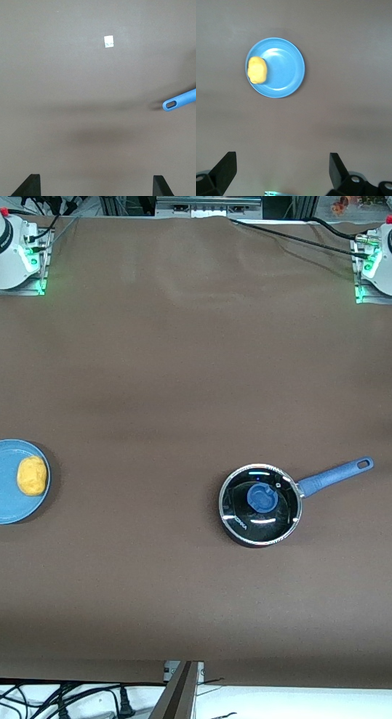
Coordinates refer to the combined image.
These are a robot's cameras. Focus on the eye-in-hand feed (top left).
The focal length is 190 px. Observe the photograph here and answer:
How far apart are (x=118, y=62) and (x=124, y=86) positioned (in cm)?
7.0

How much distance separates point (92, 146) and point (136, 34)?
1.175ft

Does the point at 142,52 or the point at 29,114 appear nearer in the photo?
the point at 142,52

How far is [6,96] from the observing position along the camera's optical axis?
1.883ft

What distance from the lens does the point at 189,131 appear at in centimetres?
57.7

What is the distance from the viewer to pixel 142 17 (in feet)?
1.744

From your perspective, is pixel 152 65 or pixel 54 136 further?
pixel 54 136

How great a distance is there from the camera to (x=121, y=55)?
548 millimetres

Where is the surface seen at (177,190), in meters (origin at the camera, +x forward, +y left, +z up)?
(0.608, -0.265, -0.311)

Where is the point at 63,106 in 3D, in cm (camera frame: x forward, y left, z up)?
(57.0, 10.0, -2.4)

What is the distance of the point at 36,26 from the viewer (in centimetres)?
54.3

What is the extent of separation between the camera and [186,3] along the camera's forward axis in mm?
522

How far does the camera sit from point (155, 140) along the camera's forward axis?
584mm

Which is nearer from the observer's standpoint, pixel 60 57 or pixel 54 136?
pixel 60 57

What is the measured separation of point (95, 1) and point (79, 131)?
372mm

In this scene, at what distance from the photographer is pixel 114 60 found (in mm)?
551

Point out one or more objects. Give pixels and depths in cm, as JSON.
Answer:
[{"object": "small white tag", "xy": [109, 41], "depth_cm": 54.3}]

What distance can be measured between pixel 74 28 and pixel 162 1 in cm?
25.3
